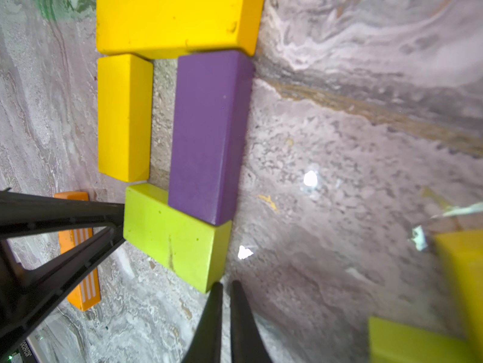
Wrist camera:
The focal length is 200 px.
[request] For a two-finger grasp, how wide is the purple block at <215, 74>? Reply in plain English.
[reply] It measures about 31 millimeters.
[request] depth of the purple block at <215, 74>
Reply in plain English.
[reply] Looks like 74 millimeters.
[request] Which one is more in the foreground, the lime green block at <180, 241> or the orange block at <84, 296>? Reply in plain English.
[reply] The lime green block is closer to the camera.
